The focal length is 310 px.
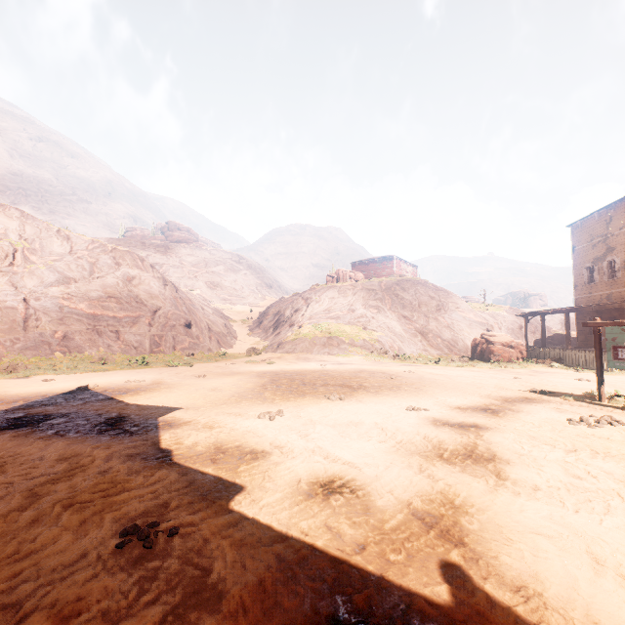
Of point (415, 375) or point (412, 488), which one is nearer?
point (412, 488)

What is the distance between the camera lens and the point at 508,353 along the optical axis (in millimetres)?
19984

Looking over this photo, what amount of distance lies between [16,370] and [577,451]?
20.3m

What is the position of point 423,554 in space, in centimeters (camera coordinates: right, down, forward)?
(97, 213, 275)

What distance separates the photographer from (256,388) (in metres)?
11.0

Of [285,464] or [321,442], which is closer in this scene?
[285,464]

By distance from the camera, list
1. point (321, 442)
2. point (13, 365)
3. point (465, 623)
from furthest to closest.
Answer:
point (13, 365) → point (321, 442) → point (465, 623)

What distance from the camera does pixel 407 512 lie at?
3.39 m

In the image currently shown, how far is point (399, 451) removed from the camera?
5098mm

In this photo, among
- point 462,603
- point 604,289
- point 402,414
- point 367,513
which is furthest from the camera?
point 604,289

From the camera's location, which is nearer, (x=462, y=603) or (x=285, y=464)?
(x=462, y=603)

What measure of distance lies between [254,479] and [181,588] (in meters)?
1.78

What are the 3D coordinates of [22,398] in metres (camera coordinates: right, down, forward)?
(-8.49, 2.53, 9.16)

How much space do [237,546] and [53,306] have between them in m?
24.1

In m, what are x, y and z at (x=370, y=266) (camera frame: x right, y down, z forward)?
(9.79, -7.82, 52.66)

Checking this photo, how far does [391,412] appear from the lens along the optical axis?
739 centimetres

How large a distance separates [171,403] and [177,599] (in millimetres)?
6964

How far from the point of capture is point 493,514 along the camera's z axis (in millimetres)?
3342

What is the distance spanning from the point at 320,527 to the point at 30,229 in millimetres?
34067

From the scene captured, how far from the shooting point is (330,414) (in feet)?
24.7

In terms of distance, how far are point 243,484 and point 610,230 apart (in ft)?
97.6

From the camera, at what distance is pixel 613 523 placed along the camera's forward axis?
10.4 ft

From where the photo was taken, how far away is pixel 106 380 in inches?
503
